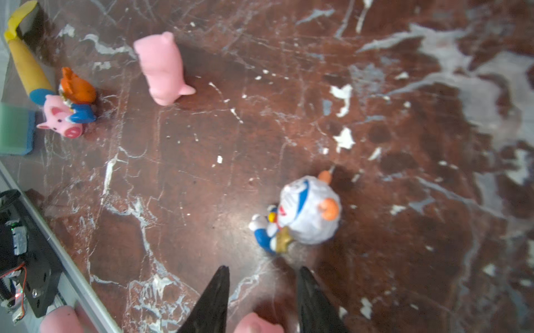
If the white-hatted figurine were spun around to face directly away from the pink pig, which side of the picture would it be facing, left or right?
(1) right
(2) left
1
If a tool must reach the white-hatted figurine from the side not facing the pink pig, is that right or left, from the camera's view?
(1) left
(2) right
2
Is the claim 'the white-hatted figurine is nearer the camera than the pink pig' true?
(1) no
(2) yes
2
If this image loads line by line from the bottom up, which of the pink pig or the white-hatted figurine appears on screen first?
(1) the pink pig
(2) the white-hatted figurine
2
